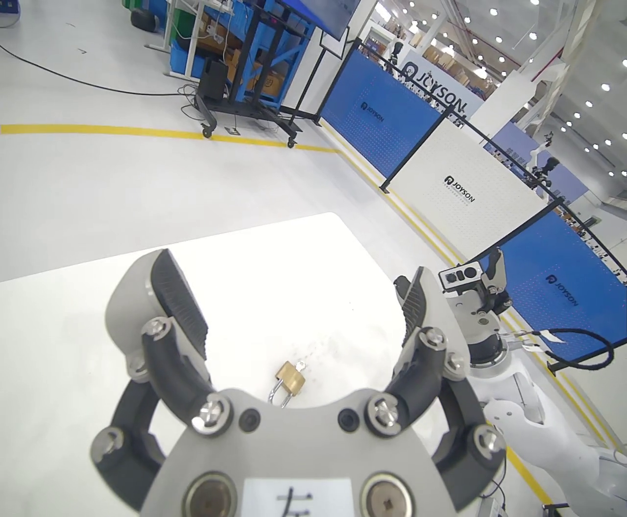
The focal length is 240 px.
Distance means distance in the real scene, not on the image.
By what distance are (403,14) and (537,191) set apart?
14.267 feet

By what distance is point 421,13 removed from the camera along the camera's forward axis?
12.987ft

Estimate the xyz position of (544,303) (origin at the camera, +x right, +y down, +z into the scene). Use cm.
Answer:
(250.8, 46.8, 228.9)

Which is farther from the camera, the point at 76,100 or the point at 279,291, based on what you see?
the point at 76,100

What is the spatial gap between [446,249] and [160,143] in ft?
10.184

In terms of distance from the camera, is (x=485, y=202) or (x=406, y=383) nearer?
(x=406, y=383)

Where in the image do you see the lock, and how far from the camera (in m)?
(289,378), 0.378 m

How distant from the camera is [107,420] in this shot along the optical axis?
0.255 metres

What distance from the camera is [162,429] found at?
0.277 m

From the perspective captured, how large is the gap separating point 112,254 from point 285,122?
2.279 metres

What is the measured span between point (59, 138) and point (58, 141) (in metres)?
0.034

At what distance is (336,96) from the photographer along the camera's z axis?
126.47 inches

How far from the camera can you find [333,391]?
417 mm

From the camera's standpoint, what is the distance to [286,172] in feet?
7.231

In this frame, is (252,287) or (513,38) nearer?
(252,287)

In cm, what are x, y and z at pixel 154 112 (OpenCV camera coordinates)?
(-121.3, -117.8, 180.0)

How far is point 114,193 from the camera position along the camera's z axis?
120.0 cm

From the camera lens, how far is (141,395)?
7.4cm
